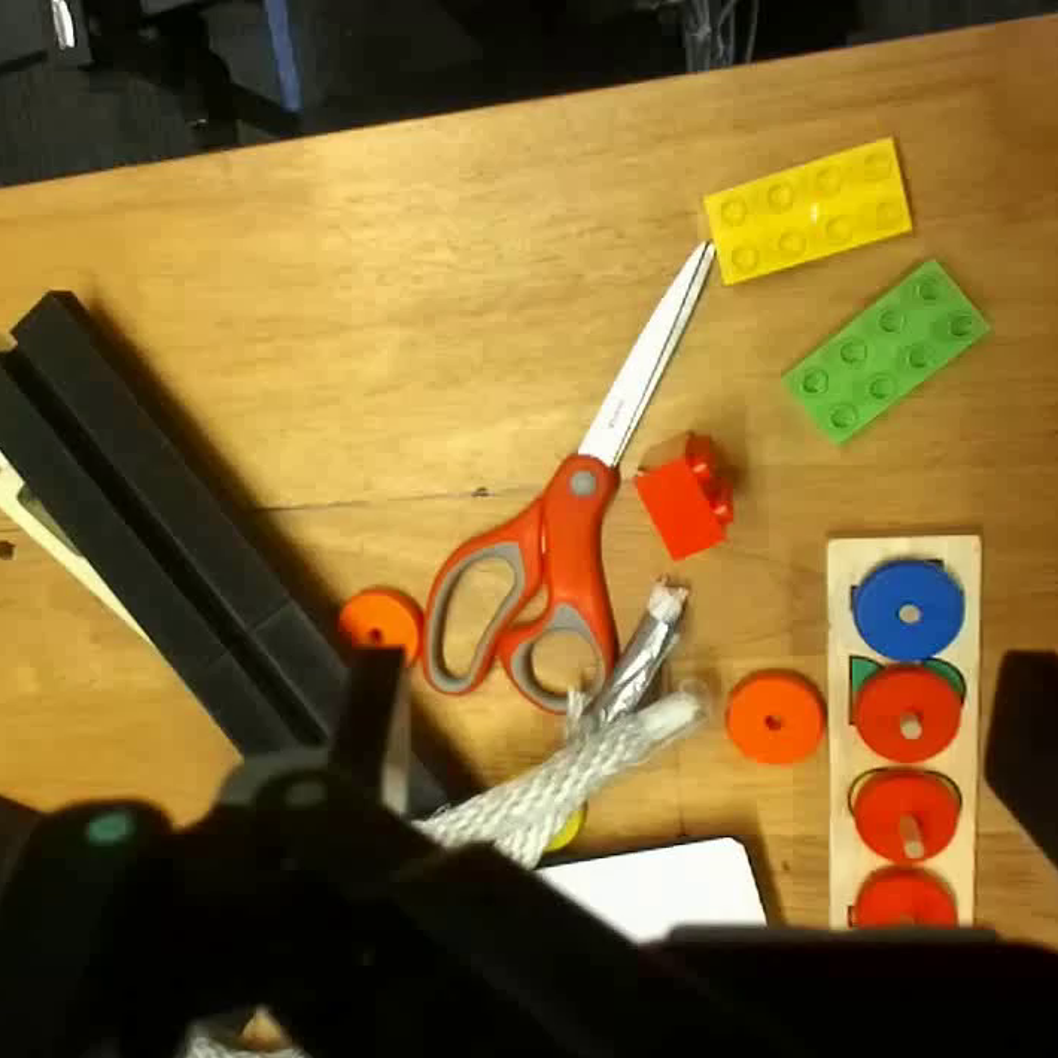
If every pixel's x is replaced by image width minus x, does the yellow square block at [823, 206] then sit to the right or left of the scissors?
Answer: left
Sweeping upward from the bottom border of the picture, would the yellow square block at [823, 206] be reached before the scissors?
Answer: no
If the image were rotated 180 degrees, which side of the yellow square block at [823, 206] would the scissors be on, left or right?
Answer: right
